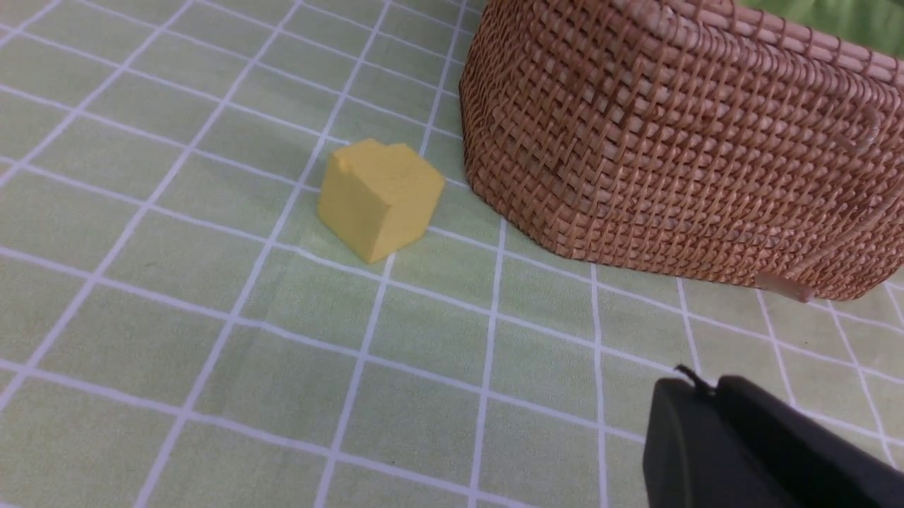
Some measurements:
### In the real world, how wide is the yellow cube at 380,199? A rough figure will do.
About 5 centimeters across.

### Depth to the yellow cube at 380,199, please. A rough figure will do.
Estimated at 24 centimeters.

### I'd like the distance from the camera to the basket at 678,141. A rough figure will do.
Approximately 26 centimeters.

